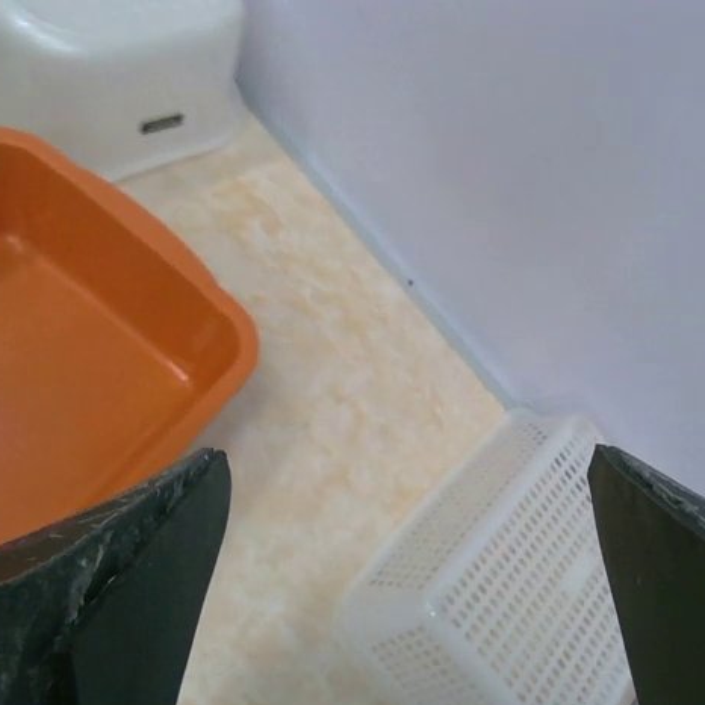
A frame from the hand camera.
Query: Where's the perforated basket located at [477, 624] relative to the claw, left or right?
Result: right
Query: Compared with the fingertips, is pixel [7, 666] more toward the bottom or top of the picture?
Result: bottom
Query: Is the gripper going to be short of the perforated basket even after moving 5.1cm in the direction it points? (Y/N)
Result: Y
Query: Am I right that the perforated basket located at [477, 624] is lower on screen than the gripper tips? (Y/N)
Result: Y
